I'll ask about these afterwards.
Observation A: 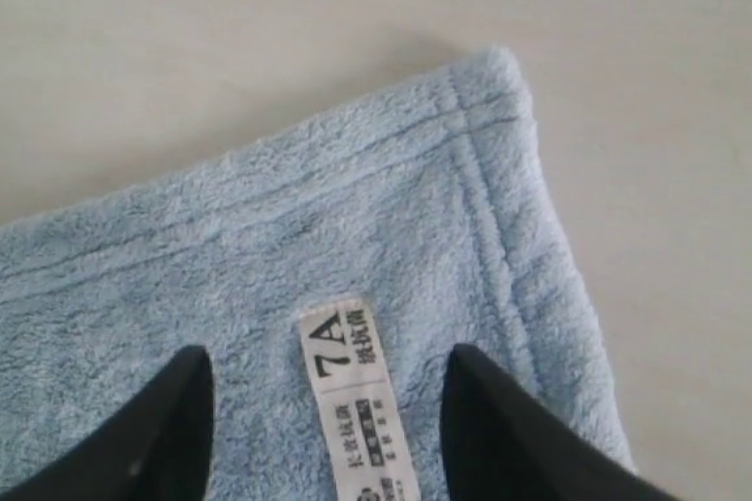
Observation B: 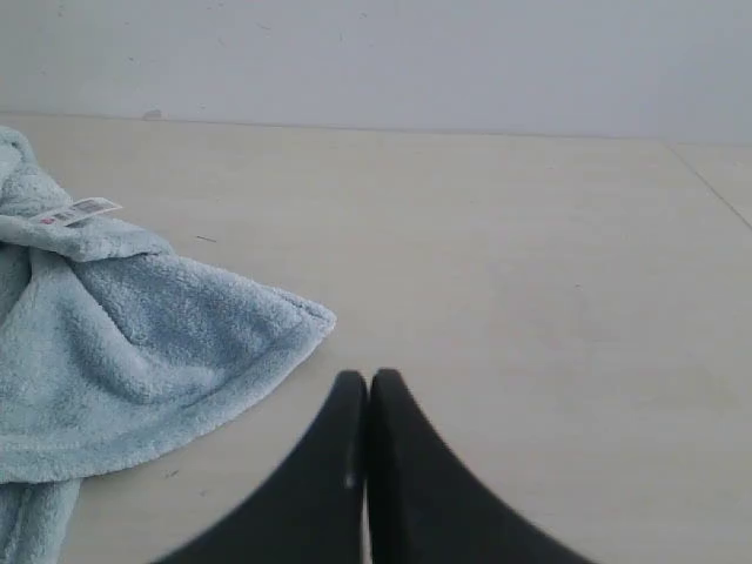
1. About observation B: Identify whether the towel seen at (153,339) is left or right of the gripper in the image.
Left.
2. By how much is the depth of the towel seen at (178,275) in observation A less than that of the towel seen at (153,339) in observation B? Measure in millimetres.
153mm.
